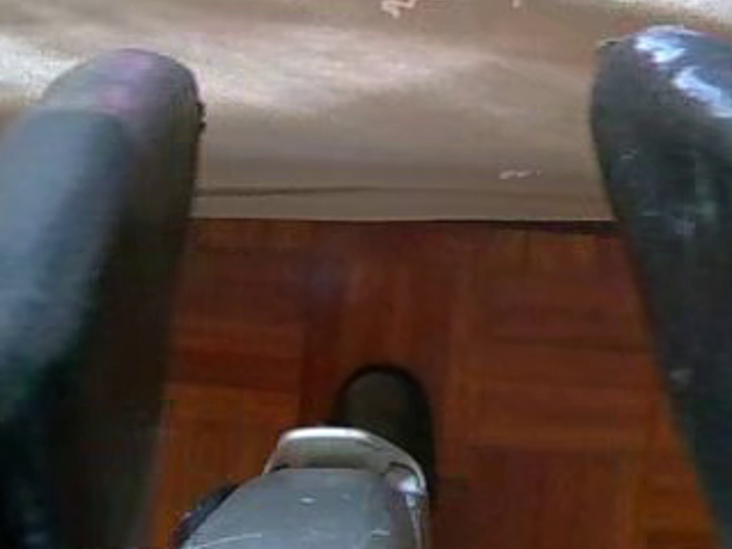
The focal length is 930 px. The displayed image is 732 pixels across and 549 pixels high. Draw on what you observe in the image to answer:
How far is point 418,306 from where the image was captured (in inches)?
27.91

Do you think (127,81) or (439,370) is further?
(439,370)

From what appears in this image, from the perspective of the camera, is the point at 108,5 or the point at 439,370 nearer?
the point at 108,5

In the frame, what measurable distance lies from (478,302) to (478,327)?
0.020 metres

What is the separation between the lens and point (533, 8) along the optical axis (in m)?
0.239

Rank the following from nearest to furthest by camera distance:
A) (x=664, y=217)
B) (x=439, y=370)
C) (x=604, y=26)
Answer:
(x=664, y=217)
(x=604, y=26)
(x=439, y=370)

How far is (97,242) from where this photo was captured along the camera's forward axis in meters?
0.064

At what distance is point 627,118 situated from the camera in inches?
3.41

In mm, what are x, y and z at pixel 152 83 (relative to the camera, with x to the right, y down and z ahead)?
(-20, -18, 85)

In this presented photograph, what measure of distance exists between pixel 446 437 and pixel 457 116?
1.600 feet

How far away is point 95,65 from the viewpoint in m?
0.085

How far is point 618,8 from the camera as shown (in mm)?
235

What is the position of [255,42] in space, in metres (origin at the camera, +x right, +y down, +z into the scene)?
(-0.031, -0.065, 0.253)

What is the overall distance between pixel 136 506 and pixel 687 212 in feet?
0.168

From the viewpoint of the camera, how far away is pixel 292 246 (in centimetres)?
70.2

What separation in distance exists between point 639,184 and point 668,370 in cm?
1.7

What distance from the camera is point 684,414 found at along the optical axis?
7.9cm

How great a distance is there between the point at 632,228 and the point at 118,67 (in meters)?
0.051

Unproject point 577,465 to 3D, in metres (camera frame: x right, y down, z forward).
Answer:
(0.163, 0.147, 0.718)

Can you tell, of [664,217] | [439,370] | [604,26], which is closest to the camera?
[664,217]

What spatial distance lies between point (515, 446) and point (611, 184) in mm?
647

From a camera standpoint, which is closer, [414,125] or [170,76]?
[170,76]

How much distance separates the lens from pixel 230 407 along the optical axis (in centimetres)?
71.4
